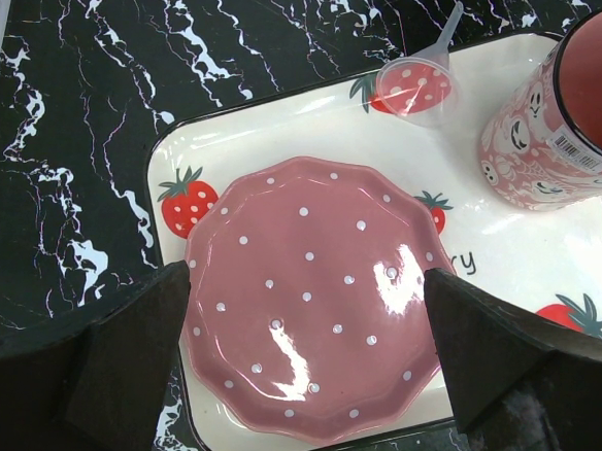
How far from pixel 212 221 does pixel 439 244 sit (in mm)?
163

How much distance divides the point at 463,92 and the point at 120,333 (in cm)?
30.4

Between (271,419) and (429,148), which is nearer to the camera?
(271,419)

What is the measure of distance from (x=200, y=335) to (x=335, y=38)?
26.0 cm

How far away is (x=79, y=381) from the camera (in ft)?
0.257

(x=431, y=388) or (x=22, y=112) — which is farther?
(x=22, y=112)

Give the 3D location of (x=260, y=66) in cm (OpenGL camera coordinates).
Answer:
(-3.4, 13.4, -33.8)

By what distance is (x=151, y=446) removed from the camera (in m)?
0.116

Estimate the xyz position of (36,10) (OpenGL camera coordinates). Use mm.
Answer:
(-242, 197, -371)

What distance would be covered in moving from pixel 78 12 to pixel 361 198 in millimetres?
309

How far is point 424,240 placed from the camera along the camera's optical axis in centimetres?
28.3

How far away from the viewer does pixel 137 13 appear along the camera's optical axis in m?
0.359

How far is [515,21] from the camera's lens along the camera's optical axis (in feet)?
1.043

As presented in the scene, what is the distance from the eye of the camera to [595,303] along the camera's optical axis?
0.908 feet

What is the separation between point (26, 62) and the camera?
14.35 inches

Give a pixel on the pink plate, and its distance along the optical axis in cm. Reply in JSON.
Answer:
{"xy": [291, 218], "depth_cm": 30.1}

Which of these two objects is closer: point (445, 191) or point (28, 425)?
point (28, 425)

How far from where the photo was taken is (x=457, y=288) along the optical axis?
11.7 centimetres
